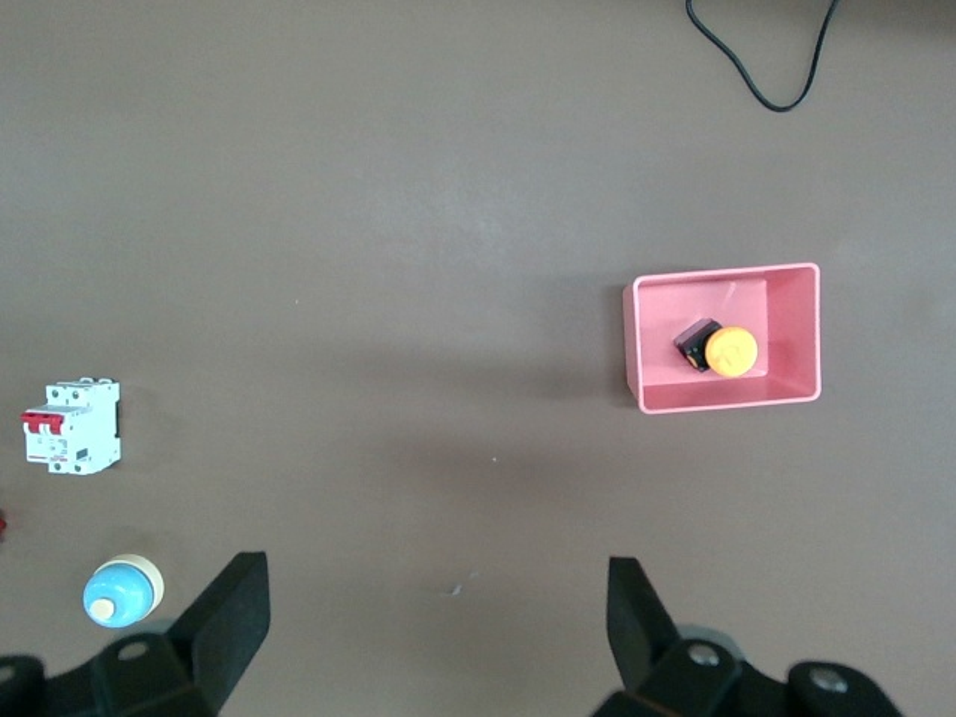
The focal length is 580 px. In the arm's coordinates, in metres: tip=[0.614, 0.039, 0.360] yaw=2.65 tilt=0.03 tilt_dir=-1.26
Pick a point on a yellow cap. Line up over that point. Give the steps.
Yellow cap: pixel (732, 344)
Going straight down, the gripper lands at: (473, 387)
Offset right in the picture ≈ 0.200 m
Offset up in the picture ≈ 0.042 m
Picture right, in the arm's axes = (cos(yaw), sin(yaw)) = (cos(2.65), sin(2.65)) = (-0.882, 0.472)
Picture up, in the arm's axes = (-sin(yaw), cos(yaw)) = (-0.472, -0.882)
Move = offset right · picture right + offset up · picture up = 0.200 · (-0.882, 0.472) + 0.042 · (-0.472, -0.882) = (-0.196, 0.057) m
Goal = tip + move = (0.614, 0.039) + (-0.196, 0.057) = (0.418, 0.096) m
Length of the move = √((-0.196)² + 0.057²) = 0.204 m
Lined up to begin with (within 0.02 m)? 0.204 ≥ 0.02, so no
